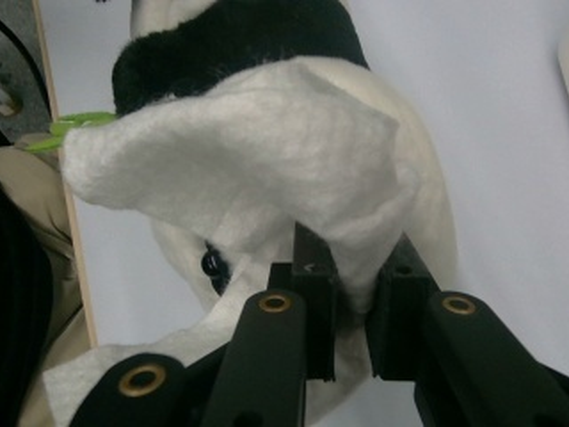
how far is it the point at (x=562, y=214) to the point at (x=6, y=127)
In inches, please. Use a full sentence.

The point at (x=562, y=214) and the point at (x=6, y=127) are 52.5 inches apart.

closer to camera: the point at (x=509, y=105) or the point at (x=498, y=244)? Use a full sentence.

Comparing the point at (x=509, y=105) and the point at (x=498, y=244), the smaller distance from the camera belongs to the point at (x=498, y=244).

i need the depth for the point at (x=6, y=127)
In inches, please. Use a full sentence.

The z-distance from the camera to the point at (x=6, y=127) is 44.4 inches.

